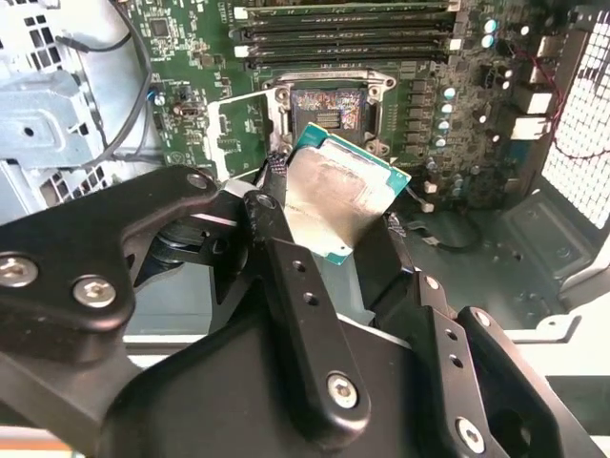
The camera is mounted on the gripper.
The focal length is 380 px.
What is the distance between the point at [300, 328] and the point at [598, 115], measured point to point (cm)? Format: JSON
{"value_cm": 25.8}
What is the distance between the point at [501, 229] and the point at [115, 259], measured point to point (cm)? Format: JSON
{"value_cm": 30.1}
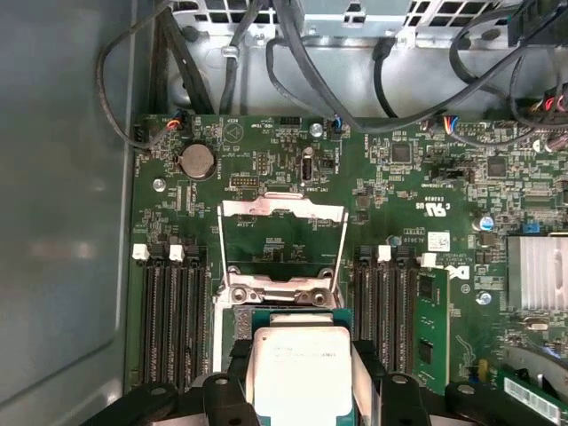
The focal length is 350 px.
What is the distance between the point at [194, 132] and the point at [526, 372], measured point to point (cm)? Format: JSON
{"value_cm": 21.8}
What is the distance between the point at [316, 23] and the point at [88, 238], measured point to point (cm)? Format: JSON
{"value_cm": 14.3}
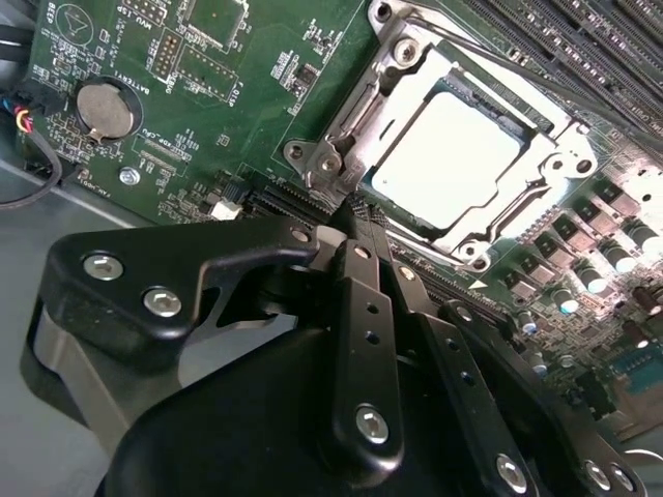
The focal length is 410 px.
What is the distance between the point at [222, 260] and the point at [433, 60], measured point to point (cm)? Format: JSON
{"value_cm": 9.4}
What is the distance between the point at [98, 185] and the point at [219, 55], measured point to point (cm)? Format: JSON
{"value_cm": 7.7}
